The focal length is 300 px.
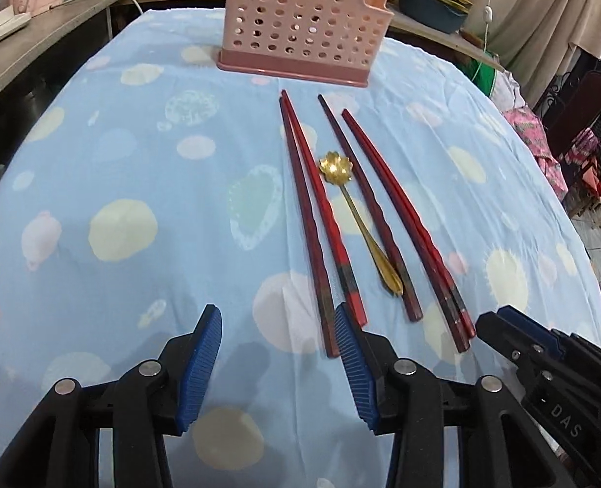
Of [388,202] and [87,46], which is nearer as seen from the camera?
[388,202]

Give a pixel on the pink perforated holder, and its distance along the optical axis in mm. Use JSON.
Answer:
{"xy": [304, 20], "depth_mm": 247}

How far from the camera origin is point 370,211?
0.217 m

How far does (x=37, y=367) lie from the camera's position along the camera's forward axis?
0.350ft

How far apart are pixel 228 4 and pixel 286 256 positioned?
0.840 ft

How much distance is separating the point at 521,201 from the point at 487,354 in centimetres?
21.3

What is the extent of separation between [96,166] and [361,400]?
226 mm

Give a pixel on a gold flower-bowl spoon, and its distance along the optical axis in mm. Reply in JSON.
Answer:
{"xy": [336, 168], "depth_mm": 223}

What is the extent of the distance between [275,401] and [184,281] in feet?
0.266

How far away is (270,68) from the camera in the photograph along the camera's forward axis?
0.291 meters

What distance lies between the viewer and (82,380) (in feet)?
0.373

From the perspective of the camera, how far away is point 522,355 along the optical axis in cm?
12.6

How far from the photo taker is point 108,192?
0.175m

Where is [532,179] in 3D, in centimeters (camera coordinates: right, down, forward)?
(32.9, -8.5, 32.4)

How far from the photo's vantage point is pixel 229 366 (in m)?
0.141

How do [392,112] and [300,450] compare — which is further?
[392,112]

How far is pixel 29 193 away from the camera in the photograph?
157 millimetres

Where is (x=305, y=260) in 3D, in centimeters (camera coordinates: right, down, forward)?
(0.3, 1.0, 18.4)

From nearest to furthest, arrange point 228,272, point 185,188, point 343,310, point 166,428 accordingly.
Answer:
point 166,428 → point 343,310 → point 228,272 → point 185,188
